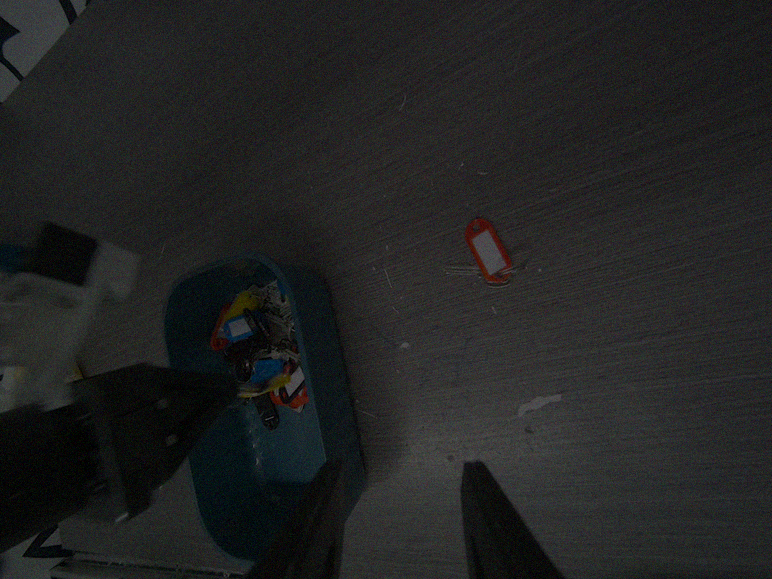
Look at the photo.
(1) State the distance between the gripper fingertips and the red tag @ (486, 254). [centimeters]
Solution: 17.7 centimeters.
